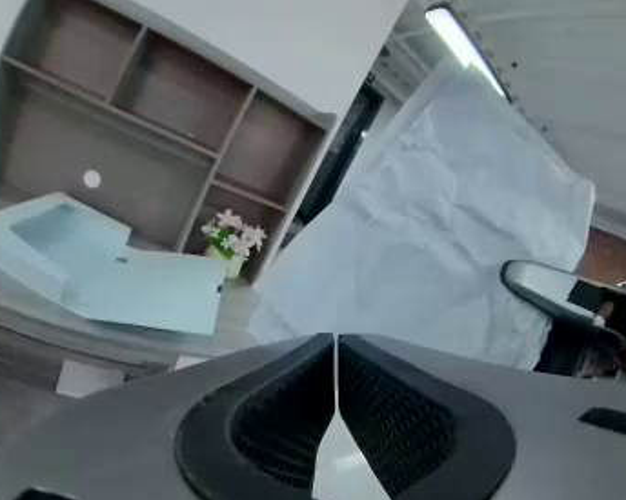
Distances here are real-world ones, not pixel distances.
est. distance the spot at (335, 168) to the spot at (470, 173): 357.3 cm
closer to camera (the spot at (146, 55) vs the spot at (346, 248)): the spot at (346, 248)
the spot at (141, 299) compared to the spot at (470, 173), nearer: the spot at (470, 173)
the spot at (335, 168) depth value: 364.4 cm
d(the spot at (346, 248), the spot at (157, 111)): 73.3 cm
